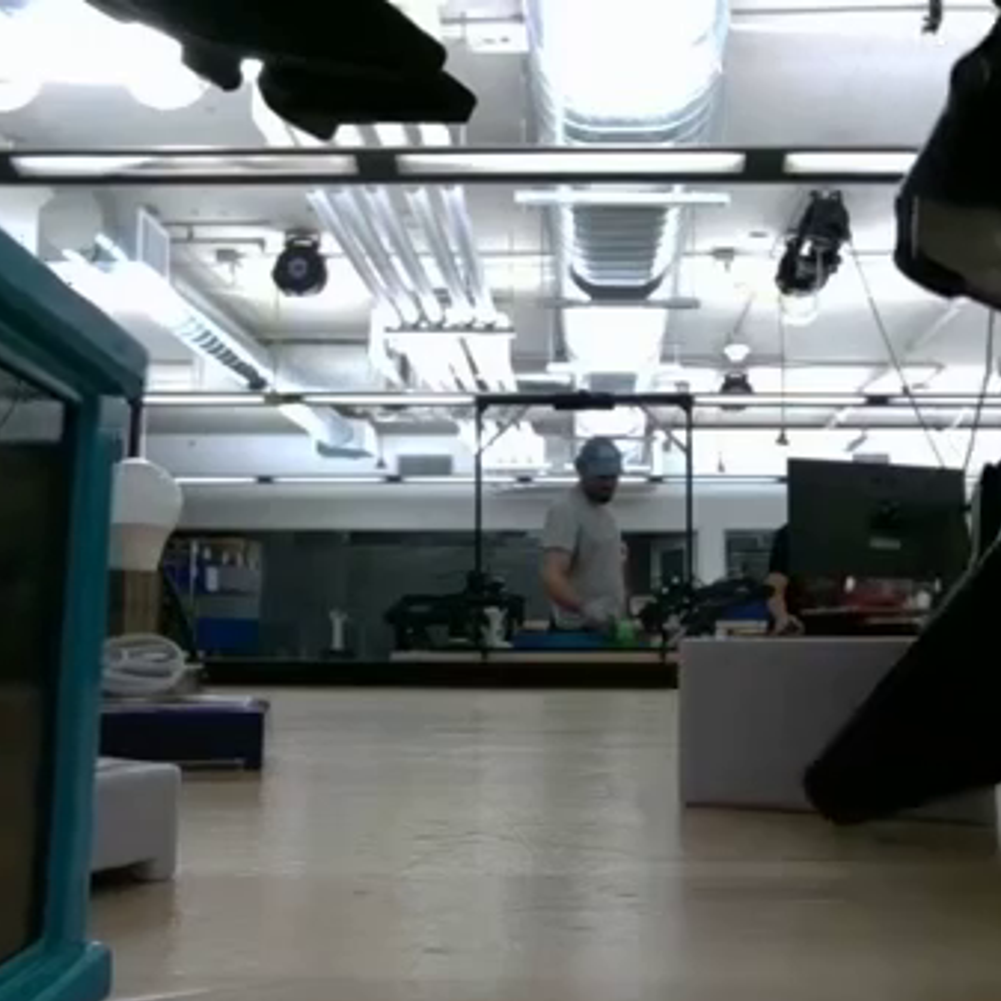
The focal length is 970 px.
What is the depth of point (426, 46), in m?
0.317
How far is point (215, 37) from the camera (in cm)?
30.4
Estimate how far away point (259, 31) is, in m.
0.307
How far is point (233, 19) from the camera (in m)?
0.305
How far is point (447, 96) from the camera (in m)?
0.371
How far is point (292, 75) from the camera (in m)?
0.386
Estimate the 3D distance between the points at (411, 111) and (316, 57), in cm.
6.5
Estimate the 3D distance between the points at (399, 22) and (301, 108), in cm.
8.9
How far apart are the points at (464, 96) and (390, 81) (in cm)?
3.1
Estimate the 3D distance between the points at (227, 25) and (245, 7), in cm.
0.9
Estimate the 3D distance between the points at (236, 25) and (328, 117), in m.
0.084
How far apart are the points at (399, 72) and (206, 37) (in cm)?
5.9
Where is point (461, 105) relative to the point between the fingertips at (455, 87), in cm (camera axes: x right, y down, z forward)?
-0.1, -0.5, 2.5
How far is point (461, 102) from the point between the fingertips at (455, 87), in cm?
2.5
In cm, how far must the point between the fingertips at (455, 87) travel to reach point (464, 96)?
2.5
